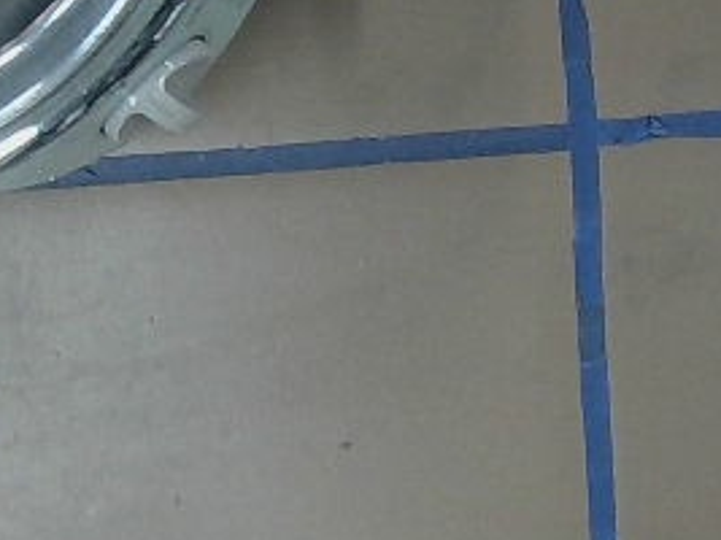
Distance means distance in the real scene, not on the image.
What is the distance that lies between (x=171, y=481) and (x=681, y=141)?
0.22 metres

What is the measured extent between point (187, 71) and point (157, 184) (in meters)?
0.10

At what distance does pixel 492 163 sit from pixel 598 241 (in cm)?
4.7

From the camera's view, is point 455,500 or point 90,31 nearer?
point 90,31

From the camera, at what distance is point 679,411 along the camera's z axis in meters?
0.46

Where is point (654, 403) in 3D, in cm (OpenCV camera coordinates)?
(10.8, 4.9, 45.8)

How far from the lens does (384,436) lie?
0.47 m

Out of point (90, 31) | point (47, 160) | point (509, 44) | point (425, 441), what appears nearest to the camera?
point (90, 31)

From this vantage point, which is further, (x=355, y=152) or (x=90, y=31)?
(x=355, y=152)

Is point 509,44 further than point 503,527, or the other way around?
point 503,527

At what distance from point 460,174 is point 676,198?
0.08 metres

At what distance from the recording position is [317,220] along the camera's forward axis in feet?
1.48

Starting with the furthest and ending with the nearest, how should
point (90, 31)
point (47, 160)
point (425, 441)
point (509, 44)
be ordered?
point (425, 441) → point (509, 44) → point (47, 160) → point (90, 31)

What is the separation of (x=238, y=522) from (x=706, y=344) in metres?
0.18

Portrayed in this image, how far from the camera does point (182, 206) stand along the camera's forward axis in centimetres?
45.4

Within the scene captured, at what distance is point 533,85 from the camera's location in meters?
0.44

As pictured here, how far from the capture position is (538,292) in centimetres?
45.3

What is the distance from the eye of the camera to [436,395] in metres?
0.46

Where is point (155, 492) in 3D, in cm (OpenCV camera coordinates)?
(-7.6, 8.3, 47.4)

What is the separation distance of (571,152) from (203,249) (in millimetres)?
136

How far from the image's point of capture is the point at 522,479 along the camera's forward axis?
0.47 meters

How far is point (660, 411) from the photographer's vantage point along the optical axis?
1.503 feet

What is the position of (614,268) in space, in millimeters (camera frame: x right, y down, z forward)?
(91, 0, 449)
